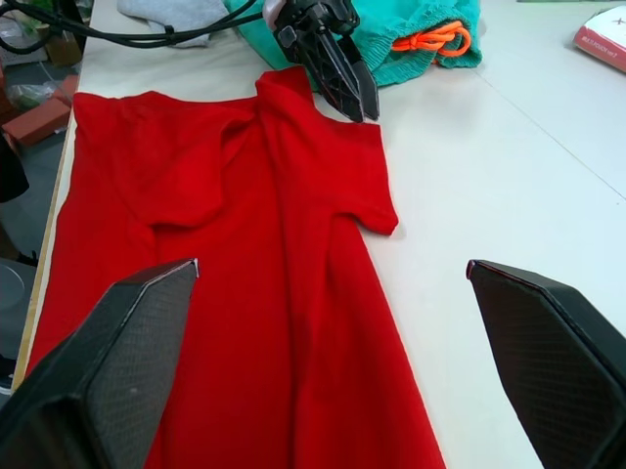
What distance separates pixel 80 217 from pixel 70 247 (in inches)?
0.85

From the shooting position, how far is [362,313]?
19.7 cm

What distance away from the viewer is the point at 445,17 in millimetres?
357

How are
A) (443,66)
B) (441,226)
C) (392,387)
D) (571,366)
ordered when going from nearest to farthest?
(571,366) < (392,387) < (441,226) < (443,66)

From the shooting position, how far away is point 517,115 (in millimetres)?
336

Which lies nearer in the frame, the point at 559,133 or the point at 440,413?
the point at 440,413

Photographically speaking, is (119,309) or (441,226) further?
(441,226)

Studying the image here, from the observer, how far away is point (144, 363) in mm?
70

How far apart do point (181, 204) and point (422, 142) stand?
0.192 m

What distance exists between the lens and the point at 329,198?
0.250 metres

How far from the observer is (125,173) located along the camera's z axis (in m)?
0.251

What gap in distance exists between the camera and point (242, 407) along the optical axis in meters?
0.172

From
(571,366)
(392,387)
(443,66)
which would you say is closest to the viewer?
(571,366)

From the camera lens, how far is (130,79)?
35.6 cm

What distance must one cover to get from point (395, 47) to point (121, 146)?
10.31 inches

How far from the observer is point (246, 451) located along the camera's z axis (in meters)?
0.161

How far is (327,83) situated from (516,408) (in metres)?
0.263

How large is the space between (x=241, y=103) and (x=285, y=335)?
20.8 cm

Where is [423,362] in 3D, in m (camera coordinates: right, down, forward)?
(0.054, 0.064, 0.187)

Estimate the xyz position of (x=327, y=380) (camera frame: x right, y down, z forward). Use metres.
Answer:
(0.007, 0.069, 0.178)

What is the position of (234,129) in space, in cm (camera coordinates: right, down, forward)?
(-6.0, -7.8, 29.2)

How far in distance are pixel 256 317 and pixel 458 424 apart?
10.7 cm

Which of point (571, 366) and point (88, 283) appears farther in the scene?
point (88, 283)
